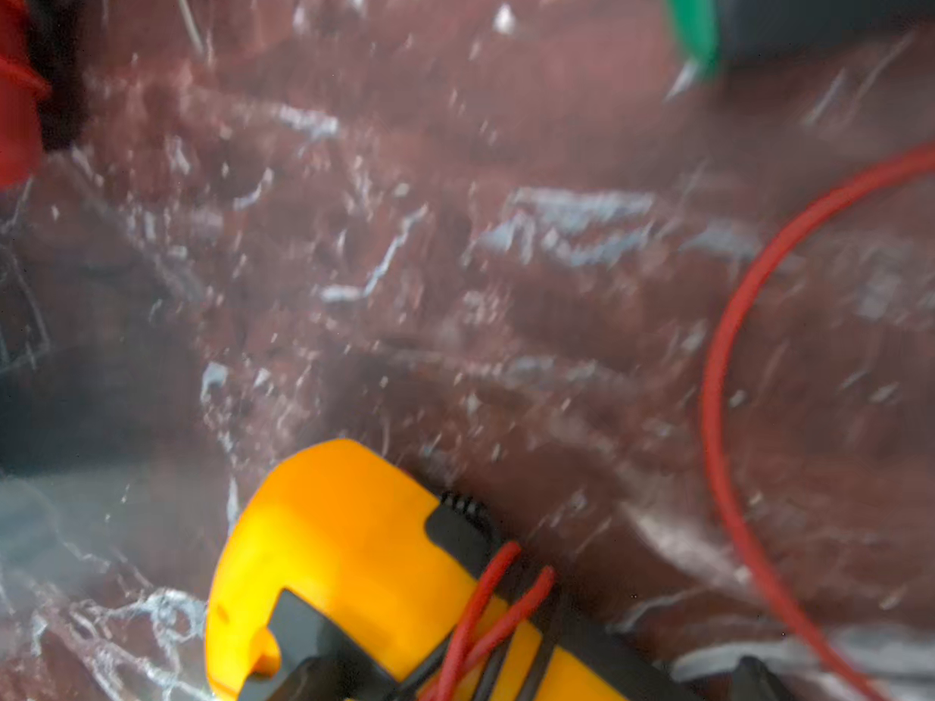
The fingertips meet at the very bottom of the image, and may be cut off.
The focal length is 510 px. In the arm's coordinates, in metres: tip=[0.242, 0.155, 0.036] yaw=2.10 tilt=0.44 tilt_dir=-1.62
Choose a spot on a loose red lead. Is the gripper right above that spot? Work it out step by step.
Loose red lead: at (726, 330)
Where the gripper would land: (530, 683)
Offset right in the image ≈ 0.029 m
Offset up in the image ≈ 0.059 m
Image right, in the arm's axes = (cos(yaw), sin(yaw)) = (cos(2.10), sin(2.10)) = (-0.505, 0.863)
Image up, in the arm's axes = (-sin(yaw), cos(yaw)) = (-0.863, -0.505)
Move = offset right × image right + offset up × image up = 0.029 × (-0.505, 0.863) + 0.059 × (-0.863, -0.505) = (-0.066, -0.005) m
New position = tip + move = (0.242, 0.155) + (-0.066, -0.005) = (0.176, 0.150) m
Length of the move = √((-0.066)² + (-0.005)²) = 0.066 m
Lined up (within 0.02 m)? 0.066 ≥ 0.02, so no
